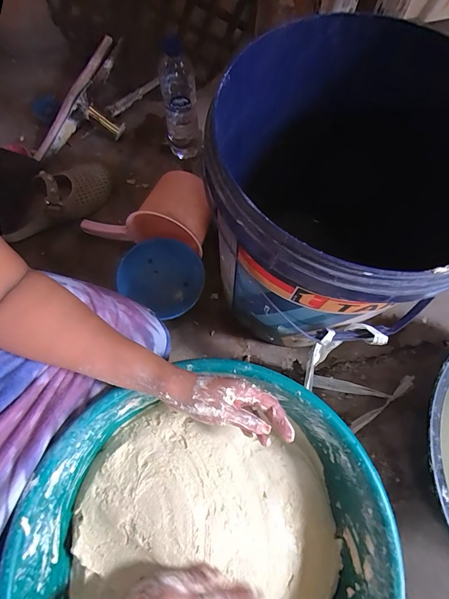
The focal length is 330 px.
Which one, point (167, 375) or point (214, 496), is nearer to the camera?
point (167, 375)

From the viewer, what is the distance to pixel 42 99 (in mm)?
774

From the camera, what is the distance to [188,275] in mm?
629

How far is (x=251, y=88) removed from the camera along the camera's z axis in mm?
402

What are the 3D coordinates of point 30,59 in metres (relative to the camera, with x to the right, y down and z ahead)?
(-0.483, -0.599, 0.835)

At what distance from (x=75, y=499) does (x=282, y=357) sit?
38.5 cm

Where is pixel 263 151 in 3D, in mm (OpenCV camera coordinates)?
(57, -219, 497)

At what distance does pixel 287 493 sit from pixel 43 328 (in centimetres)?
38.2

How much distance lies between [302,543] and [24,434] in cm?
38.3

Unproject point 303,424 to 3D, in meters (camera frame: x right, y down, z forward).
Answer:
(0.115, 0.182, 0.487)

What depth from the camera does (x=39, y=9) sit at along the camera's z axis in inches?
29.90

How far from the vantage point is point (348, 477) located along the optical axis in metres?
0.442

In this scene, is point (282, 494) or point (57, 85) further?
point (57, 85)

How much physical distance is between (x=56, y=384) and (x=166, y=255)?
306 mm

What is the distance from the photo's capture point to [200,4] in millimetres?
726

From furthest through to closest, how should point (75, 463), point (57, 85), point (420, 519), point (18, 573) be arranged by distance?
point (57, 85) > point (420, 519) > point (75, 463) > point (18, 573)

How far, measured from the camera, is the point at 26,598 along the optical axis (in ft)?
1.217

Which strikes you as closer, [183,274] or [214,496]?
[214,496]

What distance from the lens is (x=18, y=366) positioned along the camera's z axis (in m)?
0.396

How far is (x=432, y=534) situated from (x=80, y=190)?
2.900 ft

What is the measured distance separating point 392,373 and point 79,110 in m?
0.827

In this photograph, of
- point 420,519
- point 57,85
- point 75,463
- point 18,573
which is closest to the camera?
point 18,573

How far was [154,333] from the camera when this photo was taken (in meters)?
0.491
